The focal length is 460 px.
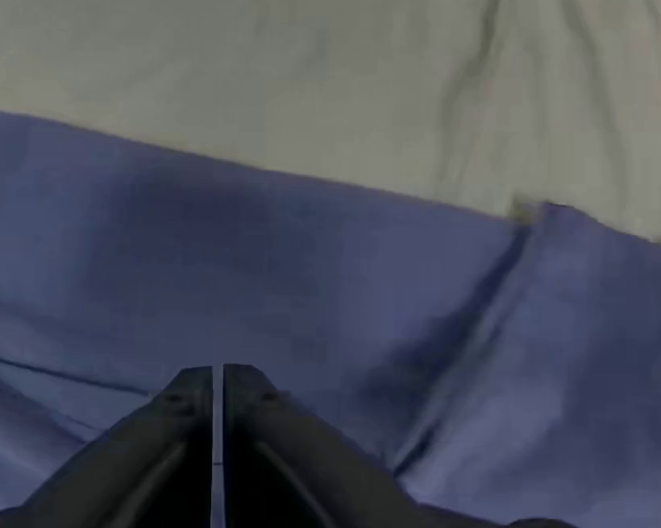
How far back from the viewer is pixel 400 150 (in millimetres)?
208

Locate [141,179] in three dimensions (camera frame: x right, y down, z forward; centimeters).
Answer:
(-8.4, -3.7, 18.9)

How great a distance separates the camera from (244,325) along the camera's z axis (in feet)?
0.556

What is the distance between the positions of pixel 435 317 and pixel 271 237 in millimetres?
72

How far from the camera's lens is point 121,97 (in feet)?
0.693

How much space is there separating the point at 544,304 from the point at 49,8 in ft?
1.128

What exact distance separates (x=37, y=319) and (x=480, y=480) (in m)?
0.180

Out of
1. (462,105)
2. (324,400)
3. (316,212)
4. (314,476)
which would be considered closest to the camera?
(314,476)

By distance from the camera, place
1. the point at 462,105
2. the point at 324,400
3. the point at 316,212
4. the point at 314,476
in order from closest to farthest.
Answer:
1. the point at 314,476
2. the point at 324,400
3. the point at 316,212
4. the point at 462,105

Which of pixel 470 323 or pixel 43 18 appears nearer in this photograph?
pixel 470 323

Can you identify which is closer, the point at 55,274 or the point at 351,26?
the point at 55,274

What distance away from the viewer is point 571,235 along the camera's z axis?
0.636 ft

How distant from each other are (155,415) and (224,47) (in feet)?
0.682

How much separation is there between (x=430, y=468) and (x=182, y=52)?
233 millimetres

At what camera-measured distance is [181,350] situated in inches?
6.44

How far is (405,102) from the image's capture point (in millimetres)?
219

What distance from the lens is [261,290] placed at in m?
0.175

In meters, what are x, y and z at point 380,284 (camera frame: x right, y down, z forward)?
(0.019, 0.008, 0.180)

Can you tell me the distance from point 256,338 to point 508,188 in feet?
0.429

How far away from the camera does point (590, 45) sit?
0.809 feet

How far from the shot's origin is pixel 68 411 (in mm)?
156

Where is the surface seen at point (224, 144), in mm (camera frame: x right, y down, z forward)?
(-49, -56, 204)
